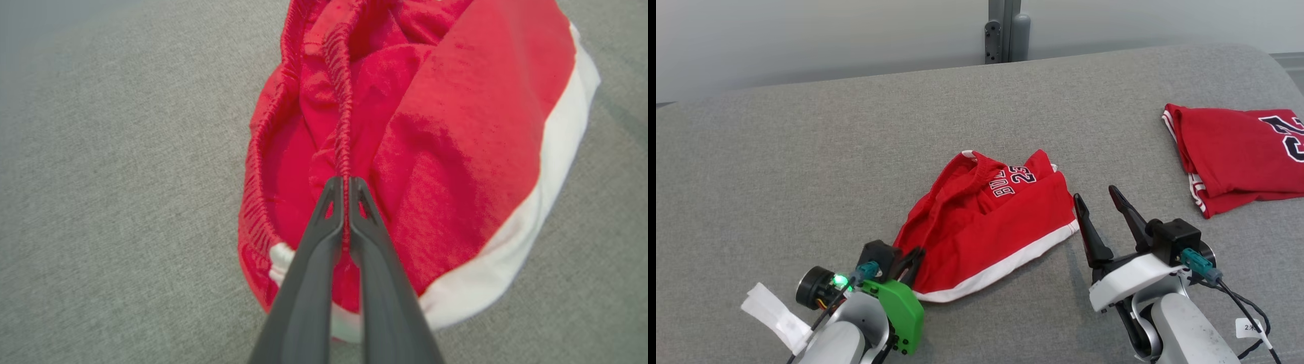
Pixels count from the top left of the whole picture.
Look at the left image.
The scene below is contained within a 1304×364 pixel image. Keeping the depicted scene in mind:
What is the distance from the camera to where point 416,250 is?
10.3 cm

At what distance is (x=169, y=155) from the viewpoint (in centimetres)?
15.7

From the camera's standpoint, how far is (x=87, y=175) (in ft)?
0.509

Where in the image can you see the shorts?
(465,120)

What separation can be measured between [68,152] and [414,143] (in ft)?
0.670

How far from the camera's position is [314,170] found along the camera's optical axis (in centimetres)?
13.5

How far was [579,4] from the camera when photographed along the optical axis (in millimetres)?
200

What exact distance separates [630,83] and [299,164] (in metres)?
0.239

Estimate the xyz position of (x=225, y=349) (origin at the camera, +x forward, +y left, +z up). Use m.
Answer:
(0.117, 0.043, -0.073)

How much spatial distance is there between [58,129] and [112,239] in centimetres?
10.0

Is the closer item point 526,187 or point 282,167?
point 526,187

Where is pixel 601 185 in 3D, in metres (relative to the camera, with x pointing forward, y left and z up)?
(0.140, -0.158, -0.002)

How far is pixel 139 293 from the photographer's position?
0.127 metres

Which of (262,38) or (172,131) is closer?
(172,131)

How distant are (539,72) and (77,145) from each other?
263mm

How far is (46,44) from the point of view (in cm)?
23.1

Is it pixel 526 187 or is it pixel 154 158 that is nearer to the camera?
pixel 526 187

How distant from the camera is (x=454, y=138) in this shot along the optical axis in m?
0.102
